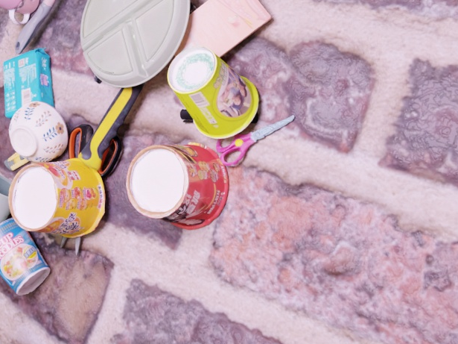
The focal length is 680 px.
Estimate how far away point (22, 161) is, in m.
1.276
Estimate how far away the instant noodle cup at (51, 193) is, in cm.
114.8
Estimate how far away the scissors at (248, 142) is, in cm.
104.2
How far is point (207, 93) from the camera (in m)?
0.967
